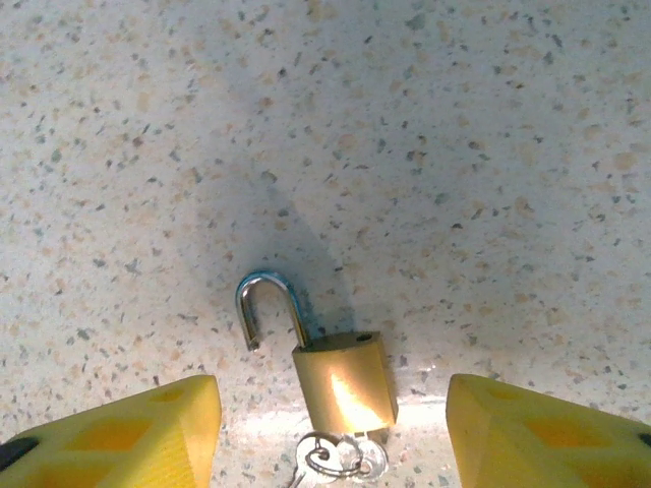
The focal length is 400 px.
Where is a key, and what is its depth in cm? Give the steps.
Pixel: (351, 447)
Endpoints: (340, 459), (388, 459)
Size in the image = 388 - 340 = 48 px
Actual size ≈ 1.5 cm
Depth = focal length · actual size / size in the image = 400 · 1.5 / 48 = 12.5 cm
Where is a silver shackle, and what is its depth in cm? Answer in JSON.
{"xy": [242, 295], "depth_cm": 11.7}
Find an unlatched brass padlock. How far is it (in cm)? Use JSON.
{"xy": [347, 383], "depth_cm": 10.3}
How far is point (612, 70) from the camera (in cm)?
9.0
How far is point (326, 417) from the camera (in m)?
0.107
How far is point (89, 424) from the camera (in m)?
0.070
